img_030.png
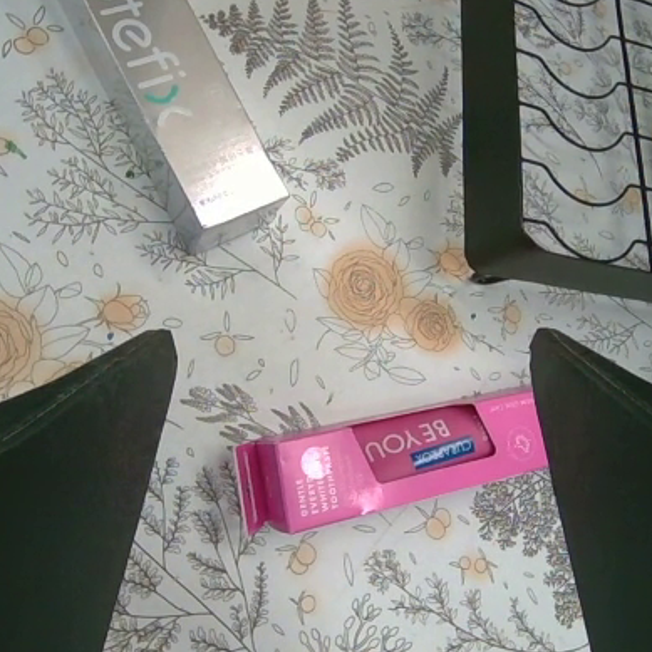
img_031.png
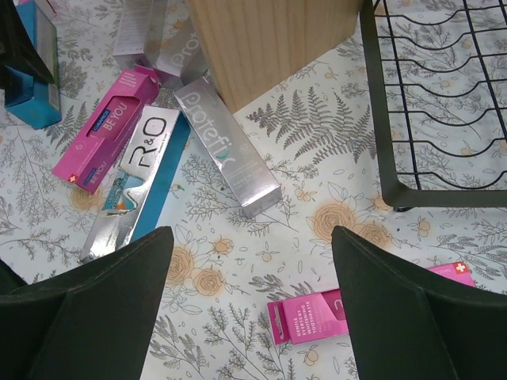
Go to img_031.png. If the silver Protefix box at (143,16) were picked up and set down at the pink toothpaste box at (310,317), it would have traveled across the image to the right.
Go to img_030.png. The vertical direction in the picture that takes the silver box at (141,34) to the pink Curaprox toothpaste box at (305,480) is down.
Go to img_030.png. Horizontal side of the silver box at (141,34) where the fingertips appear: right
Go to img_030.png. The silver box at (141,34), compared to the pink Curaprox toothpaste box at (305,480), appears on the left side in the image.
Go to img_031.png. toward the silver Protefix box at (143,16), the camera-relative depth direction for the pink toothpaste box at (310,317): farther
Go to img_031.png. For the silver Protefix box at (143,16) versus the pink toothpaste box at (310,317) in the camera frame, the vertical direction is up.
